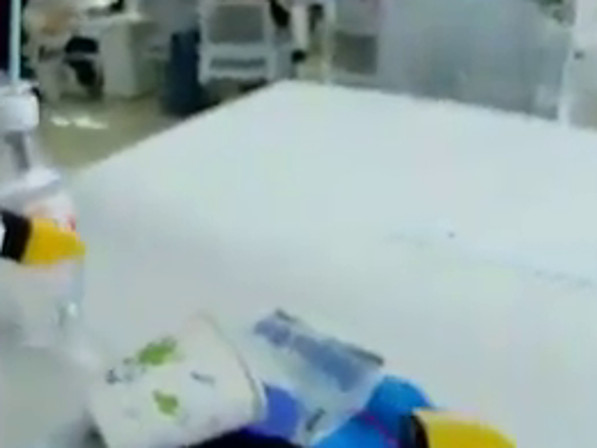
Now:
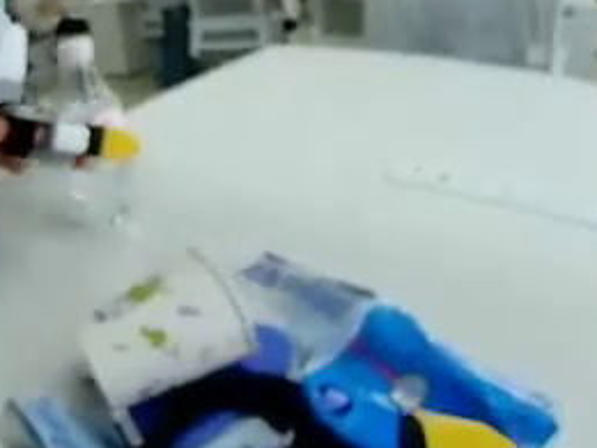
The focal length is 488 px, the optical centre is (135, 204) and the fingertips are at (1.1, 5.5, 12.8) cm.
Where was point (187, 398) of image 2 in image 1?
out of view
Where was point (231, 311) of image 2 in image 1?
[241, 376]
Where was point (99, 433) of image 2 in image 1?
out of view
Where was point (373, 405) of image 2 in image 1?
out of view
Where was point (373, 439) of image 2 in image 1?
out of view
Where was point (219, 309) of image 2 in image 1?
[230, 374]
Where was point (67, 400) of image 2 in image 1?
out of view
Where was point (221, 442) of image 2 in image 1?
out of view
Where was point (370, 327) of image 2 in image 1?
[379, 398]
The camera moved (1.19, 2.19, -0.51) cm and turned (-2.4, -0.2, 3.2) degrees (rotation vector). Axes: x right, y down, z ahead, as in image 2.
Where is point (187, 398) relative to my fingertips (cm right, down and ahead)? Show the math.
Same point in image 1: out of view, so can't triangulate
Estimated depth ~ 24.6 cm
Right of the camera ~ 2.8 cm
Down from the camera ~ 10.4 cm
From the fingertips = (right, down, depth) - fingertips = (2.8, 10.4, 24.6) - (1.1, 5.5, 12.8) = (1.7, 4.9, 11.8) cm
If I closed now, would that point be between the fingertips? no
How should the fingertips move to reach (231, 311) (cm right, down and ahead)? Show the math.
Same point in image 1: (241, 376)
Lens distortion: too large to triangulate
Estimated depth ~ 23.9 cm
Right of the camera ~ 4.8 cm
Down from the camera ~ 5.4 cm
From the fingertips = (right, down, depth) - fingertips = (4.8, 5.4, 23.9) - (1.1, 5.5, 12.8) = (3.7, -0.1, 11.1) cm
If I closed now, would that point be between the fingertips? no
